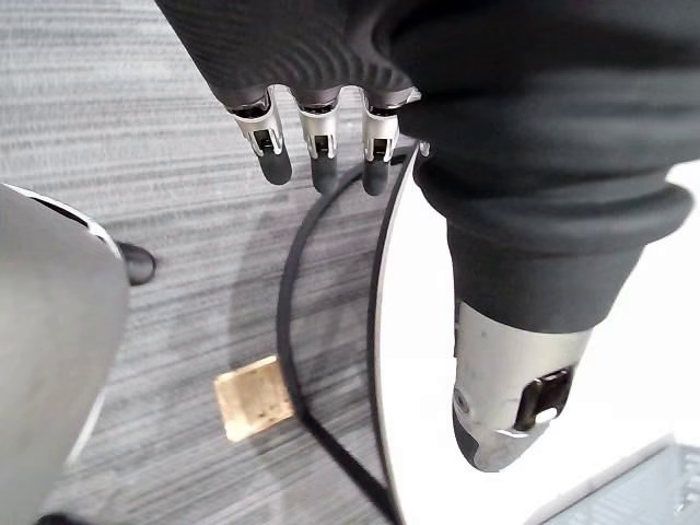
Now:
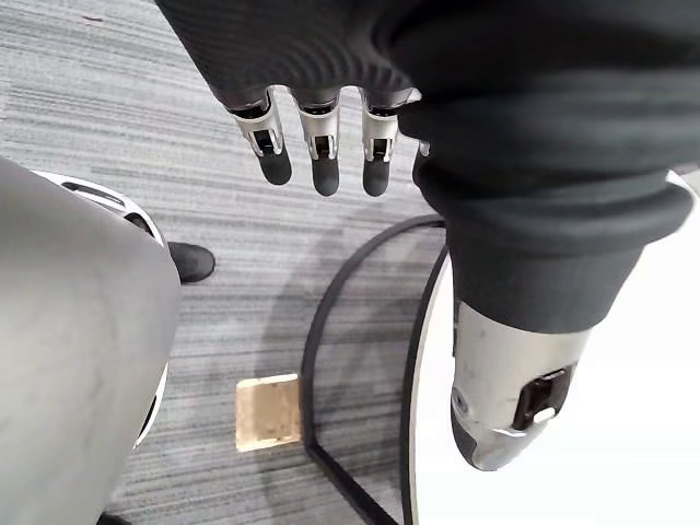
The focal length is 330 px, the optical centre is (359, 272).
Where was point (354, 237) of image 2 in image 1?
[302, 200]
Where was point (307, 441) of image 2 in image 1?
[300, 413]
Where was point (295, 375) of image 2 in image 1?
[273, 357]
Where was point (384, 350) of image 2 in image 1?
[359, 307]
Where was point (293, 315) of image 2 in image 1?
[256, 298]
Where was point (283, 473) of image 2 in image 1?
[283, 448]
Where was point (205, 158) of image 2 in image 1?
[102, 145]
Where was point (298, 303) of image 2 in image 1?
[257, 285]
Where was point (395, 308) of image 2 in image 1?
[362, 263]
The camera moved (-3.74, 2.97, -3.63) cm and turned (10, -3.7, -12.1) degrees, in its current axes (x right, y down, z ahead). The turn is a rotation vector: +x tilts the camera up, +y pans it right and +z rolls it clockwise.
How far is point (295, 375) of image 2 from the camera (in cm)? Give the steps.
In image 1: (273, 357)
Lens distortion: small
With the camera's turn undone = (273, 357) rotated by (-10, 3.7, 12.1) degrees = (268, 400)
Shift in x = 268 - 295 = -27 px
Pixels from centre = 268 - 359 = -91 px
Depth = (focal length * move right - pixels from centre * move ahead) / shift = (330 * (-3.74) - (-91) * (-3.63)) / (-27) = (-1234.2 - 330.33) / (-27) = -1564.53 / (-27) = 57.9 cm
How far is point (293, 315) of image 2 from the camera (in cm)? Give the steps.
In image 1: (256, 298)
Lens distortion: small
With the camera's turn undone = (256, 298) rotated by (-10, 3.7, 12.1) degrees = (267, 336)
Shift in x = 267 - 293 = -26 px
Pixels from centre = 267 - 359 = -92 px
Depth = (focal length * move right - pixels from centre * move ahead) / shift = (330 * (-3.74) - (-92) * (-3.63)) / (-26) = (-1234.2 - 333.96) / (-26) = -1568.16 / (-26) = 60.3 cm
